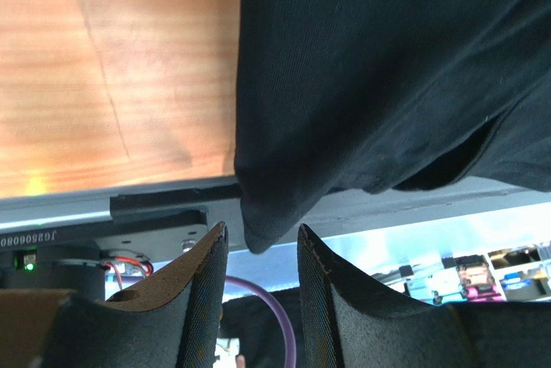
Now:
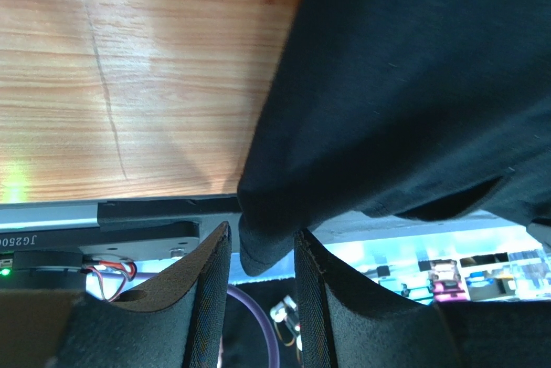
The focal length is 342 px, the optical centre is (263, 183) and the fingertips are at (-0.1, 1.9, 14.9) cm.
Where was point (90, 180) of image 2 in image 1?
[98, 163]
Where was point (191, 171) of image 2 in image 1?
[189, 148]
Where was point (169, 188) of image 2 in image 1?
[173, 171]
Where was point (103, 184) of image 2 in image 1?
[110, 168]
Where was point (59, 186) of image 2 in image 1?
[71, 172]
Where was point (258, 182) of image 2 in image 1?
[252, 156]
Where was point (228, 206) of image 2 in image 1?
[231, 192]
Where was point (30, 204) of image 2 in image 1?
[48, 198]
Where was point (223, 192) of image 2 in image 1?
[223, 174]
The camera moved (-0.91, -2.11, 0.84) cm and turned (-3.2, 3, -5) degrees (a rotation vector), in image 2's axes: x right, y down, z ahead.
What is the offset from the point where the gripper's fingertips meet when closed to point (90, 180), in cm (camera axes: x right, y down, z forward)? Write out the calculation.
Match in image 1: (98, 163)
Lens distortion: small
Corrected for the turn = (98, 163) rotated by (3.2, -3, 5) degrees = (78, 127)
Disparity in y = 127 - 180 = -53 px
Pixels from centre = 127 - 183 = -56 px
Depth = (focal length * move down - pixels from centre * move ahead) / disparity = (342 * (-2.11) - (-56) * 0.84) / (-53) = (-721.62 - (-47.04)) / (-53) = -674.58 / (-53) = 12.7 cm
Right of the camera = (x - centre x) * depth / focal length = (90 - 263) * 12.7 / 342 = -6.4 cm
Down from the camera = (y - centre y) * depth / focal length = (180 - 183) * 12.7 / 342 = -0.1 cm
From the fingertips = (right, down, depth) - fingertips = (-6.4, -0.1, 12.7) - (-0.1, 1.9, 14.9) = (-6.3, -2.0, -2.2) cm
Between the fingers? no
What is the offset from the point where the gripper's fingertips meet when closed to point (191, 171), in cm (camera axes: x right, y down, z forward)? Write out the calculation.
Match in image 1: (189, 148)
Lens distortion: small
Corrected for the turn = (189, 148) rotated by (3.2, -3, 5) degrees = (174, 121)
Disparity in y = 121 - 171 = -50 px
Pixels from centre = 121 - 183 = -62 px
Depth = (focal length * move down - pixels from centre * move ahead) / disparity = (342 * (-2.11) - (-62) * 0.84) / (-50) = (-721.62 - (-52.08)) / (-50) = -669.54 / (-50) = 13.4 cm
Right of the camera = (x - centre x) * depth / focal length = (191 - 263) * 13.4 / 342 = -2.8 cm
Down from the camera = (y - centre y) * depth / focal length = (171 - 183) * 13.4 / 342 = -0.5 cm
From the fingertips = (right, down, depth) - fingertips = (-2.8, -0.5, 13.4) - (-0.1, 1.9, 14.9) = (-2.7, -2.4, -1.5) cm
Between the fingers? no
